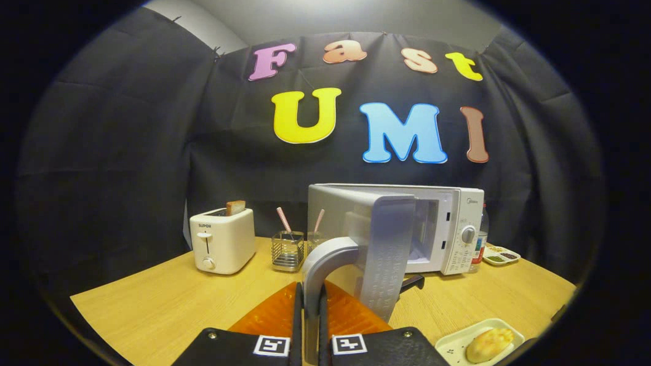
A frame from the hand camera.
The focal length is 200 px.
Estimate the true distance between point <405, 167> and the table seen at <157, 307>.
Answer:
approx. 88.0 centimeters
Estimate the true distance between point <442, 237> and the microwave seen at <451, 226>.
Answer:
approx. 3.8 centimeters
Estimate the true distance between point <261, 232> and point <205, 102>.
Answer:
approx. 84.0 centimeters
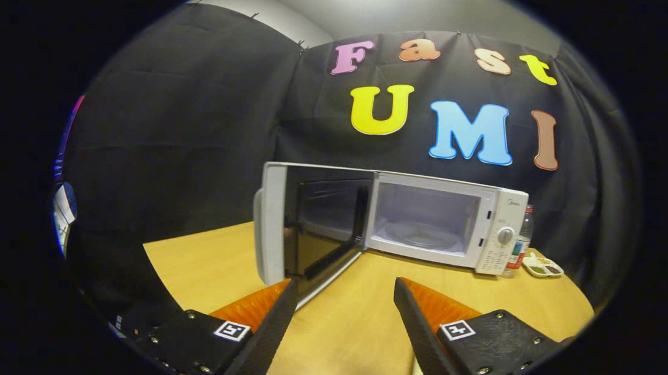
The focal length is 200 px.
Estimate the true distance between the white microwave seen at <502, 233> and point <374, 336>.
Answer:
approx. 35.7 centimeters
Estimate the true distance between the wooden table seen at <354, 331> and point <284, 308>.
Answer:
approx. 18.8 centimeters
Estimate the true distance between point <506, 133> and point <490, 82>.
Answer:
approx. 30.8 centimeters
